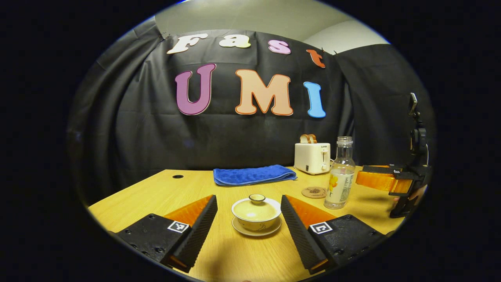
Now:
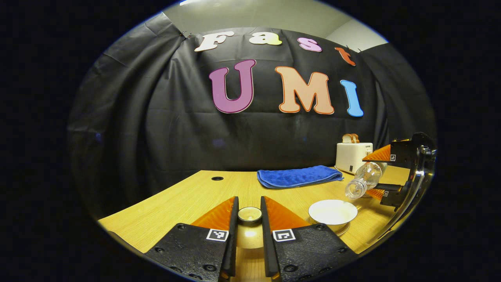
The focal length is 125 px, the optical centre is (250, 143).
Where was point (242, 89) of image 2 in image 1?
[201, 92]
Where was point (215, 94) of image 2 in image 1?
[179, 97]
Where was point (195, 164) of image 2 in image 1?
[159, 163]
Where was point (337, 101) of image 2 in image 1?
[297, 103]
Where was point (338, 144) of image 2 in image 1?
[296, 144]
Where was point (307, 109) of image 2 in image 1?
[264, 111]
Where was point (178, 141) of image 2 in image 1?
[144, 142]
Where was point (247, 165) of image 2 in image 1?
[207, 164]
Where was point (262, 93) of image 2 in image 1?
[222, 96]
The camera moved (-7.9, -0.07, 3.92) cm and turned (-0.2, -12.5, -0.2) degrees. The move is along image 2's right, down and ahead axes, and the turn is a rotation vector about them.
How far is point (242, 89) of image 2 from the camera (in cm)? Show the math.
Match in image 1: (201, 92)
Lens distortion: too large to triangulate
Depth ≈ 54.8 cm
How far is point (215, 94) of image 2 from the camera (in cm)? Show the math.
Match in image 1: (179, 97)
Lens distortion: too large to triangulate
Depth ≈ 61.2 cm
